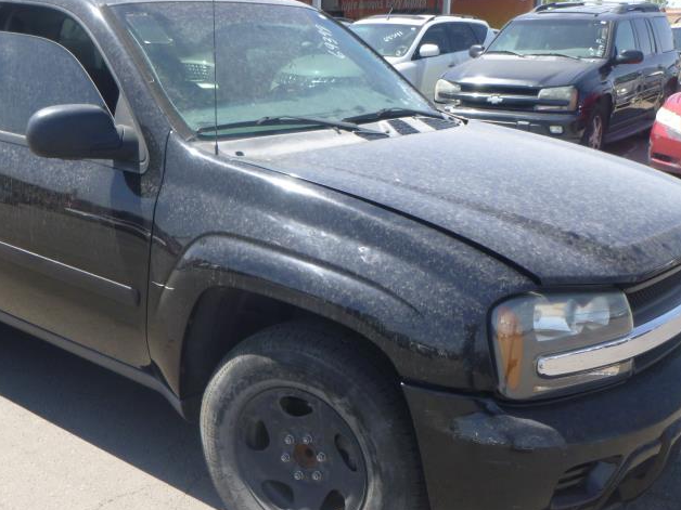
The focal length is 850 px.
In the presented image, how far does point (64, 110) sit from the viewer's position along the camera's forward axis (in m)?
2.76

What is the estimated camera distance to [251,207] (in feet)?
8.76

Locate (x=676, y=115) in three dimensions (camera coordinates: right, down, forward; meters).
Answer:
(3.39, -1.42, 9.08)

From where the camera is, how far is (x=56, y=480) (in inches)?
128

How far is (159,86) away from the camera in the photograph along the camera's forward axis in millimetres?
3016

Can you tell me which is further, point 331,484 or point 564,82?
point 564,82

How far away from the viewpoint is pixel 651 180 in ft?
10.9

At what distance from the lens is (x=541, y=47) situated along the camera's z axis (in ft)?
36.9

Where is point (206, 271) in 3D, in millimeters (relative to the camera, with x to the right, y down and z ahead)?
(-432, 52, 2708)

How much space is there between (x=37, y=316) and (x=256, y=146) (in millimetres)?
1254

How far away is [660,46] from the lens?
501 inches

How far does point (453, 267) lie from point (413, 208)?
0.26 metres

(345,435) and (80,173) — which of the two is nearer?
(345,435)

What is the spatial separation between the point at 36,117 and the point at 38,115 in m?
0.01

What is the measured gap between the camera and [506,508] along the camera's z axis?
2361mm

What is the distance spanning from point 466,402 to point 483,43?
12711 mm

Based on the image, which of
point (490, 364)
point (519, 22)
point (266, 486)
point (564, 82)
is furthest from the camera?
point (519, 22)

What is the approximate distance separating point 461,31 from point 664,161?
5.59 meters

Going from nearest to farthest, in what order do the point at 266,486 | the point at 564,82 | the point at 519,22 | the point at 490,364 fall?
the point at 490,364, the point at 266,486, the point at 564,82, the point at 519,22

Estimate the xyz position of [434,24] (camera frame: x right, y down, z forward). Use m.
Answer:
(1.39, -3.46, 13.04)

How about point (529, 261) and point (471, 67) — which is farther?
point (471, 67)

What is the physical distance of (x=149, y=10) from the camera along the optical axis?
3336mm

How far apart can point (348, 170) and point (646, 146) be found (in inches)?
413
